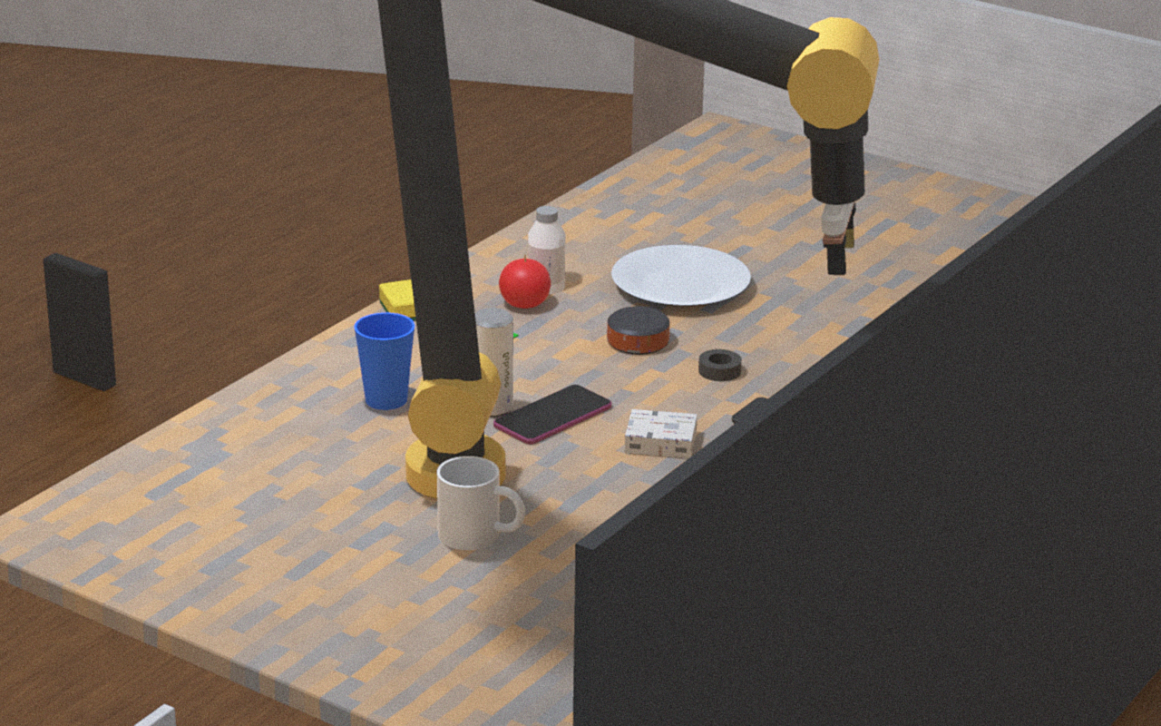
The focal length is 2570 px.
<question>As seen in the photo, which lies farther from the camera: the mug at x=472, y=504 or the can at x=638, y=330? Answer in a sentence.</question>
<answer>I think the can.</answer>
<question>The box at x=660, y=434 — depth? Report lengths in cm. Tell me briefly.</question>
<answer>Looks like 322 centimetres.</answer>
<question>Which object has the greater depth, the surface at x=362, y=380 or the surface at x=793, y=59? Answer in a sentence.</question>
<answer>The surface at x=362, y=380 is the farther one.</answer>
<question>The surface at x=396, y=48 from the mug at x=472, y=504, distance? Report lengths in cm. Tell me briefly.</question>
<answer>Looks like 53 centimetres.</answer>
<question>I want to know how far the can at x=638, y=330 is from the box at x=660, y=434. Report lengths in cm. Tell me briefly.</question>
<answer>Approximately 27 centimetres.</answer>
